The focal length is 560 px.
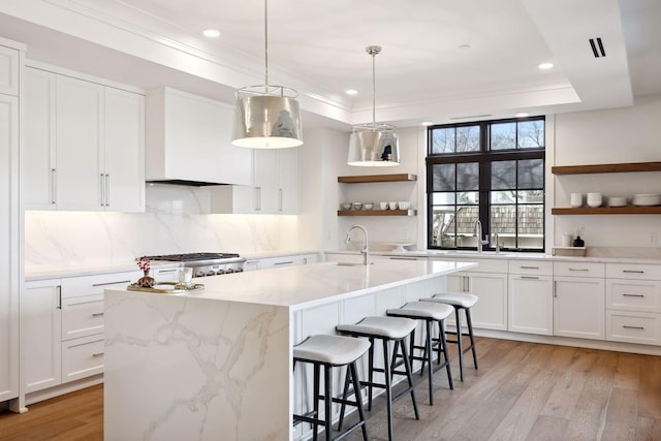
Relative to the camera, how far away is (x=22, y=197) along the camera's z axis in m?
3.60

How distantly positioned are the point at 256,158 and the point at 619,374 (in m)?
4.12

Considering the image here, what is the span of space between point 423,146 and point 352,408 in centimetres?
400

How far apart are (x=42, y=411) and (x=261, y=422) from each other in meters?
2.04

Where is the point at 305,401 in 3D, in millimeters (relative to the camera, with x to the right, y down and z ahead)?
(-141, 1008, 3105)

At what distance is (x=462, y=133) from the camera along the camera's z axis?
6734 millimetres

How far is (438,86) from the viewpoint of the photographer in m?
5.82

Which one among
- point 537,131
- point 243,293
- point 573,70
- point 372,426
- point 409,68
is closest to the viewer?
point 243,293

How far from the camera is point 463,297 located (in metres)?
4.50

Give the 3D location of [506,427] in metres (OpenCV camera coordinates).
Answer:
(1.07, 1.25, 3.38)

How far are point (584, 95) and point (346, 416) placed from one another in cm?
368

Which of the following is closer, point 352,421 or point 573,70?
point 352,421

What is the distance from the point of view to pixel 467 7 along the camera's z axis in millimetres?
3783

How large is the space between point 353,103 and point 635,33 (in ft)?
10.4

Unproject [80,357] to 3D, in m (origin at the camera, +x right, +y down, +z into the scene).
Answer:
(-1.85, 1.01, 4.11)

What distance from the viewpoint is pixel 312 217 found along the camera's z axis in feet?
22.6

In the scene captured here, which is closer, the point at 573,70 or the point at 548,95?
the point at 573,70

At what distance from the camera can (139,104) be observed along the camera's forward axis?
15.8 ft

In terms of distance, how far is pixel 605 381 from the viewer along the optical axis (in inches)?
171

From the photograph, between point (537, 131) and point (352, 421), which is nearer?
point (352, 421)

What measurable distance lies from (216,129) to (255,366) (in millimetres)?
3345

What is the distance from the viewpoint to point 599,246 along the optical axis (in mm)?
5809

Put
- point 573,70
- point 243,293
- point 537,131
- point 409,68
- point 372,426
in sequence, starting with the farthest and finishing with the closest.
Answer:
point 537,131 > point 409,68 > point 573,70 > point 372,426 > point 243,293
